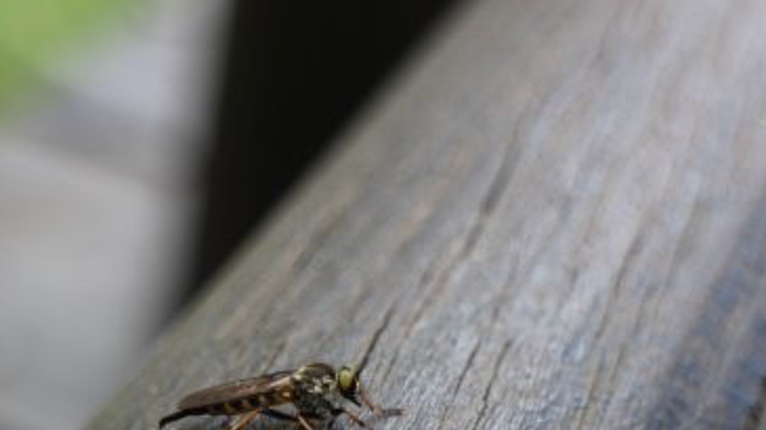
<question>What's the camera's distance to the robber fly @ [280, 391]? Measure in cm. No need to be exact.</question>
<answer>I'd estimate 18 centimetres.</answer>
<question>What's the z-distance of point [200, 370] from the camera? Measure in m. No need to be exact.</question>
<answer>0.17 metres.</answer>
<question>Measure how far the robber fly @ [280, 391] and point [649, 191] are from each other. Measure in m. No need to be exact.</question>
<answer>About 0.04 metres, straight-line.</answer>
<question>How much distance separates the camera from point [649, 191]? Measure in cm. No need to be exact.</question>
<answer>About 18 centimetres from the camera.</answer>
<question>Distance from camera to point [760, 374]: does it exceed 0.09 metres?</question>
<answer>yes</answer>
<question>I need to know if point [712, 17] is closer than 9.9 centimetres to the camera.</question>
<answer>no</answer>
